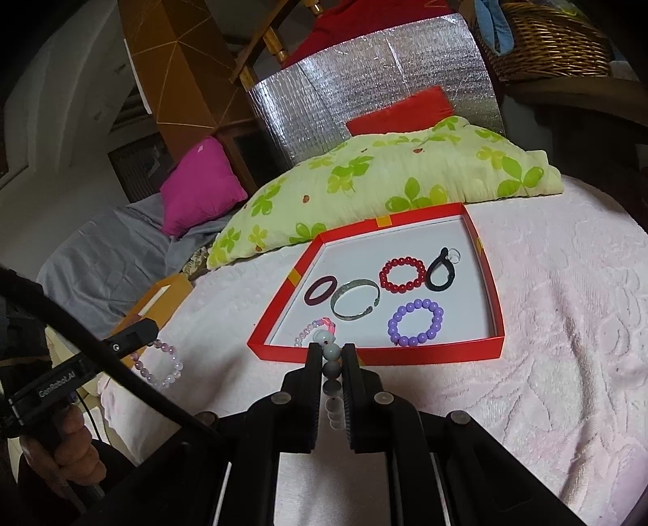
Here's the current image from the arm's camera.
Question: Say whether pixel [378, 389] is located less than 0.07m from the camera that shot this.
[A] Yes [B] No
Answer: [B]

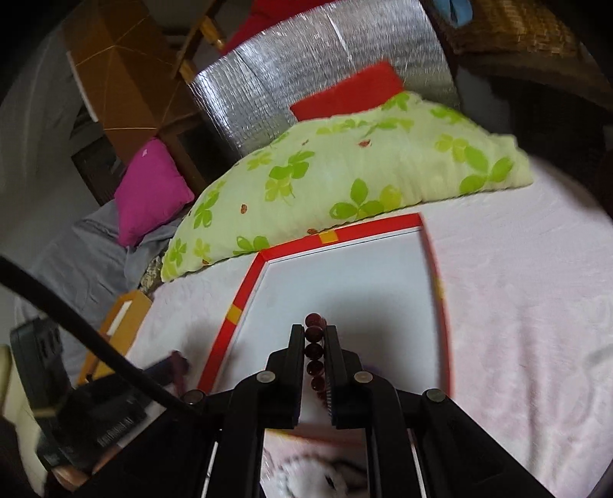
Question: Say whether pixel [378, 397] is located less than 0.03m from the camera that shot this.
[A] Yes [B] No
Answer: [B]

